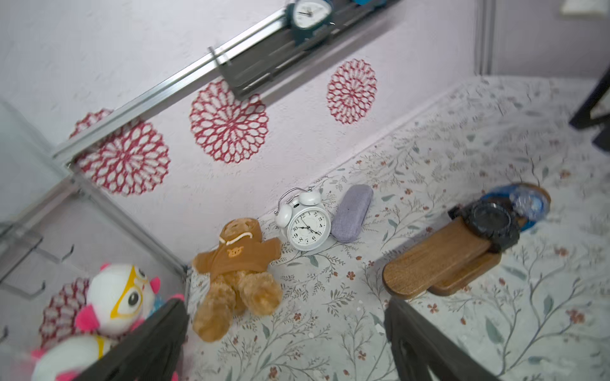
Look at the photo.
Input: The alarm clock at (301, 217): left or right of the hand?
Output: That's right.
Input: The black watch: left or right of the hand?
Output: That's right.
Input: Along the direction of approach, how far does the alarm clock at (301, 217) lie ahead of the tips (m)?
Output: Close to 0.315m.
Input: What's the along-axis gap between the gripper tips and the black watch (m)?
Output: Around 0.175m to go.
